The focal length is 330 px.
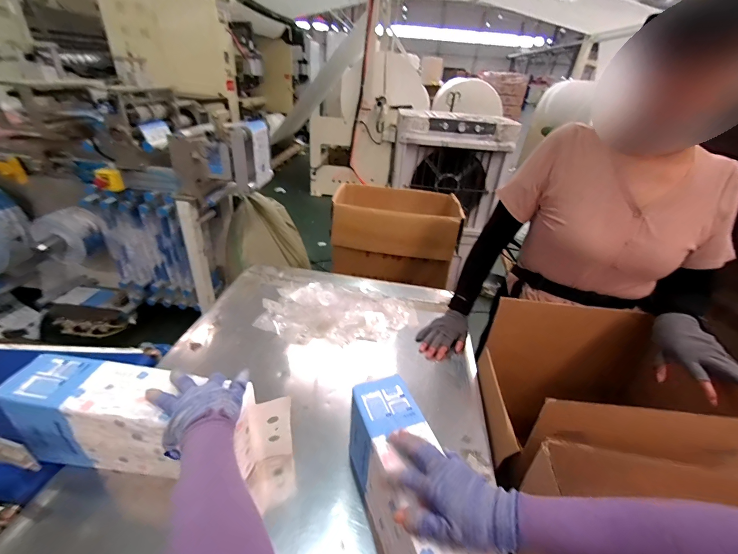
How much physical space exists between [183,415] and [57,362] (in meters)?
0.257

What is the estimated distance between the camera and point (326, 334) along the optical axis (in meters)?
0.856

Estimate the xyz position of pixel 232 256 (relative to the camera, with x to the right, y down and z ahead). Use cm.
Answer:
(-69.7, -10.3, 169.0)

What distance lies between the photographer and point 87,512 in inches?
20.68

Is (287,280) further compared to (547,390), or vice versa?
(287,280)

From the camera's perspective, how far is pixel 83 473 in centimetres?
54.1

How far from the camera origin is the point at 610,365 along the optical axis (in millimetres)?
779

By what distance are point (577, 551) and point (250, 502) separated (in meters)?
0.309

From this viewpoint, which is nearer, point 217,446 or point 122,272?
point 217,446

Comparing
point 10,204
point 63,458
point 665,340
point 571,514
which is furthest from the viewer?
point 10,204

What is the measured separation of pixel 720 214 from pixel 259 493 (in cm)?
105.6

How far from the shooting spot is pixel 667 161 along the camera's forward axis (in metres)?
0.655

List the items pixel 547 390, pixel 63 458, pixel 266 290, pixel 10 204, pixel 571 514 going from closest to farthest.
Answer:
pixel 571 514
pixel 63 458
pixel 547 390
pixel 266 290
pixel 10 204

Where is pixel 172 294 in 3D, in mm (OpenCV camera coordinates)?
(-962, 87, 1617)

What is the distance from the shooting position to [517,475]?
0.544 m

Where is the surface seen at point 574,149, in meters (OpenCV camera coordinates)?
(0.429, -0.267, 0.691)

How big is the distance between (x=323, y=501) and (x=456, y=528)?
0.304 meters

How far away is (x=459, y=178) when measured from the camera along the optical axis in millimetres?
2014

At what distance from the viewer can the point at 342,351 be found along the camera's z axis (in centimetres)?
81.7

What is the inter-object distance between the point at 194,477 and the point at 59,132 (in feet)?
5.072

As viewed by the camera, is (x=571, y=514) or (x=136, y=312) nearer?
(x=571, y=514)

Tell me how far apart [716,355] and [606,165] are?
394 millimetres

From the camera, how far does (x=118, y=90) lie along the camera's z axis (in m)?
1.133
